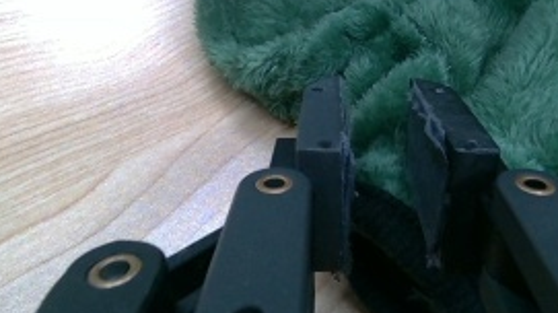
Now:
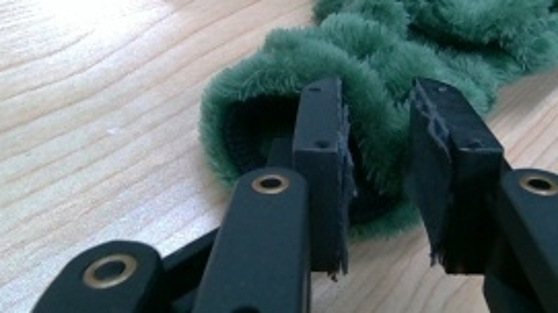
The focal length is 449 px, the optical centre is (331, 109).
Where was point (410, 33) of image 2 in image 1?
hidden
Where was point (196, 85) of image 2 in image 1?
hidden
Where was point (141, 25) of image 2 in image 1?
[163, 160]
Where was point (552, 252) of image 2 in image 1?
on the gripper
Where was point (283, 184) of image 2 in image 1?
on the gripper
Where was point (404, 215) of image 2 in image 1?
on the gripper
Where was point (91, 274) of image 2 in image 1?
on the gripper
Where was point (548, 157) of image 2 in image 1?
out of view
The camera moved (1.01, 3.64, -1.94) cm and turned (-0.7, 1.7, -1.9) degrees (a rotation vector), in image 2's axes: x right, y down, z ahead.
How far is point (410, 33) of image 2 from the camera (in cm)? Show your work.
Match in image 1: hidden, so can't triangulate
Depth by eye ~ 13.5 cm
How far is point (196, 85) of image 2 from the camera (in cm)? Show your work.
Match in image 1: hidden, so can't triangulate
Depth by eye ~ 13.0 cm
